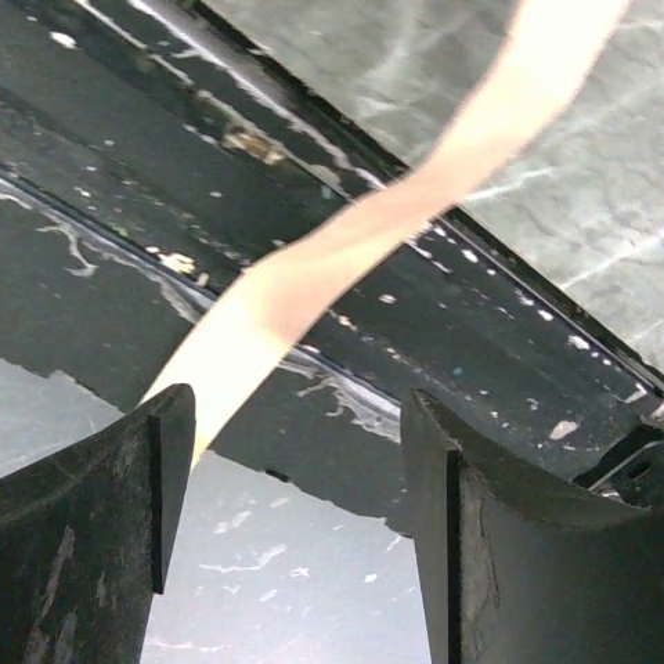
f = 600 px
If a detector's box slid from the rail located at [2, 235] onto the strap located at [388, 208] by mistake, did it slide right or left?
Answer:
Right.
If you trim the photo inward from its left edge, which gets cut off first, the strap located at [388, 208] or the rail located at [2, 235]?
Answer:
The rail.
